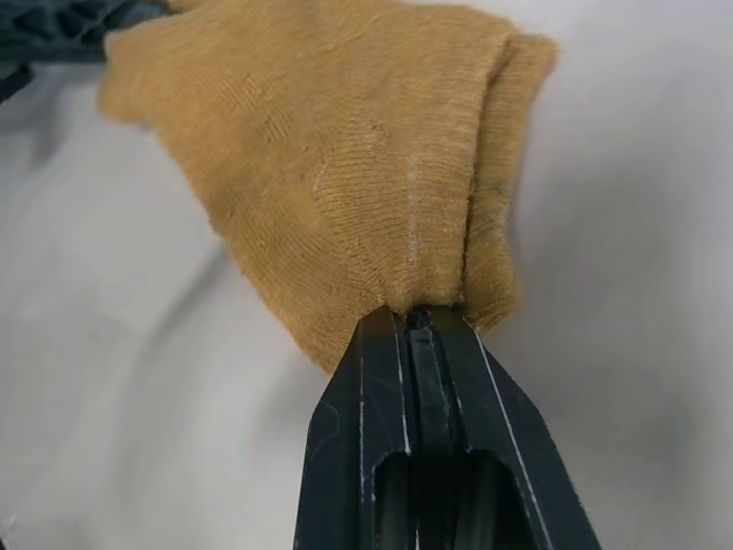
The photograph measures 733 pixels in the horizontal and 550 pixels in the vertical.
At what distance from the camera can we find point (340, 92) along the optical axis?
11.0 cm

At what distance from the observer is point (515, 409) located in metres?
0.06

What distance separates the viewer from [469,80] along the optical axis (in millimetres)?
99

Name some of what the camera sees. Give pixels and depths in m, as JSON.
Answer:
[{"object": "cloth", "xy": [378, 172], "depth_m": 0.098}]

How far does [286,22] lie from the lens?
124 millimetres

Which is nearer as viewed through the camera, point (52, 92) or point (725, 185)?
point (725, 185)

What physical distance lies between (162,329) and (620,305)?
0.400ft

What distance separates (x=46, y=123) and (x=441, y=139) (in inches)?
6.93

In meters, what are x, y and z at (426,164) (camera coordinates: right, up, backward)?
(0.014, 0.023, -0.094)

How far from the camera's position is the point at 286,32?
0.401 feet

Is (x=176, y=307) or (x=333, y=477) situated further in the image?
(x=176, y=307)

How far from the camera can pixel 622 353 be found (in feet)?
0.29

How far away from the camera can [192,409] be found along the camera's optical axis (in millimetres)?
124

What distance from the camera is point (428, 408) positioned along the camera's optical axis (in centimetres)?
6.3

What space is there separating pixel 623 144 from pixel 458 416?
77 mm

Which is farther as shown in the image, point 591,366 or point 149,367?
point 149,367

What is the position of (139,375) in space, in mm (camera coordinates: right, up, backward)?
(-66, -30, -135)
